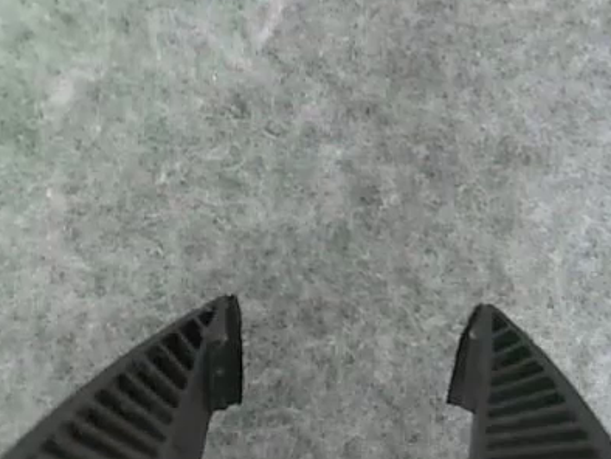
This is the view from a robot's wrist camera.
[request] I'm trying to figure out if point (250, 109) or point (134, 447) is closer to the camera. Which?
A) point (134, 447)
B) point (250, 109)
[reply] A)
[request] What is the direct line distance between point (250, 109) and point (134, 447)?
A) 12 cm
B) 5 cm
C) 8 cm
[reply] C)
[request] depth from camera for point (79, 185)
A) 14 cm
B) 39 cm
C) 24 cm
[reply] A)
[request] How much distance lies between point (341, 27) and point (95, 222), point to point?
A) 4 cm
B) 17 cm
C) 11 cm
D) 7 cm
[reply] D)
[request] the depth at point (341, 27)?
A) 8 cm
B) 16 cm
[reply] B)
